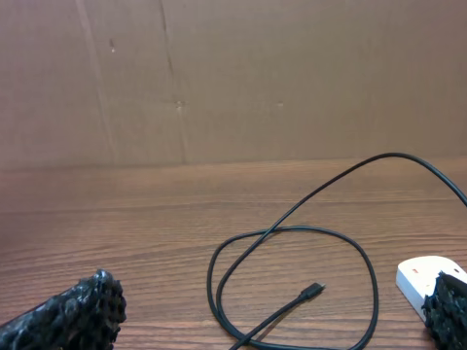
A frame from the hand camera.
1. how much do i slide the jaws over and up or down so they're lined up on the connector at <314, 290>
right 3.4 cm and down 17.1 cm
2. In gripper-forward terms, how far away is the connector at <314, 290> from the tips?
17.3 cm
